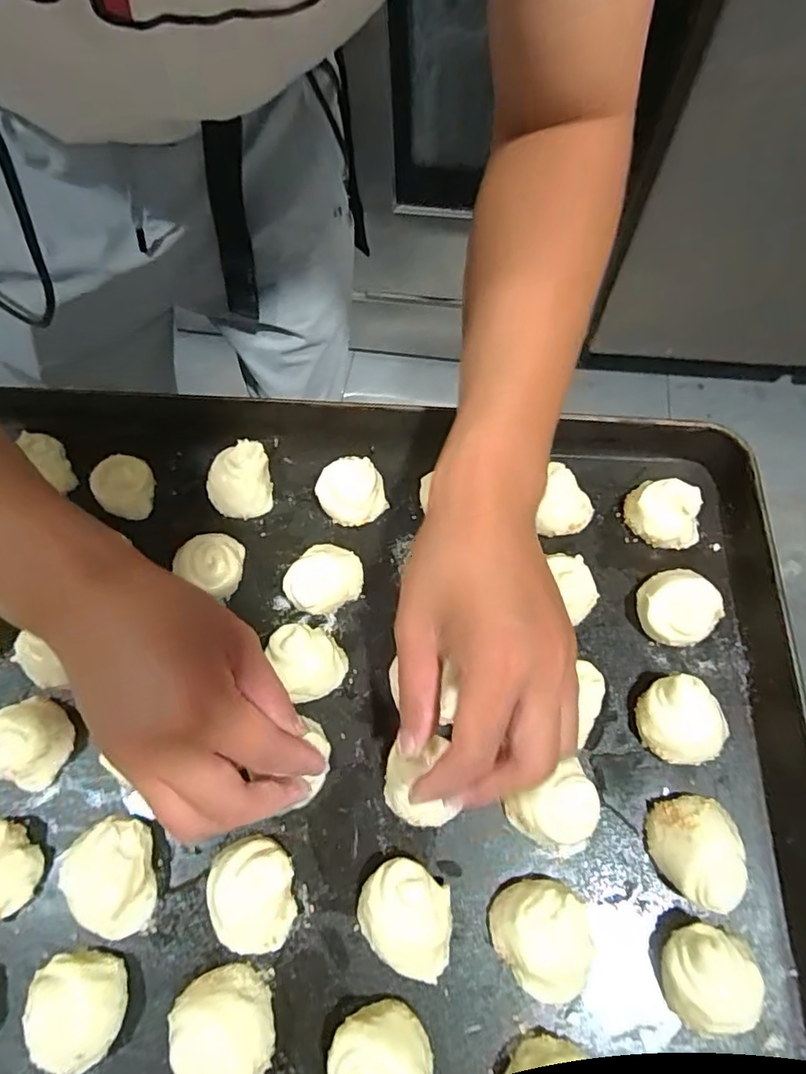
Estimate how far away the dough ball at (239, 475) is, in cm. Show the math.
Endpoints: (244, 439), (244, 521)
Actual span ≈ 5.5 cm
Span in the image = 521 - 439 = 82 px
Focal length ≈ 560 px
Distance = focal length × actual span / span in the image = 560 × 5.5 / 82 = 37.6 cm
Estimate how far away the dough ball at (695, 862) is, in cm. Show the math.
Endpoints: (698, 795), (699, 909)
Actual span ≈ 5.6 cm
Span in the image = √((699 - 698)² + (909 - 795)²) = 114 px
Distance = focal length × actual span / span in the image = 560 × 5.6 / 114 = 27.5 cm
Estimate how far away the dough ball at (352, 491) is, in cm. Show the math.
Endpoints: (314, 492), (385, 492)
Actual span ≈ 4.7 cm
Span in the image = 385 - 314 = 71 px
Distance = focal length × actual span / span in the image = 560 × 4.7 / 71 = 37.1 cm
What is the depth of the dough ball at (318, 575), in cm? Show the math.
Endpoints: (282, 580), (364, 580)
Actual span ≈ 5.0 cm
Span in the image = 364 - 282 = 82 px
Distance = focal length × actual span / span in the image = 560 × 5.0 / 82 = 34.1 cm
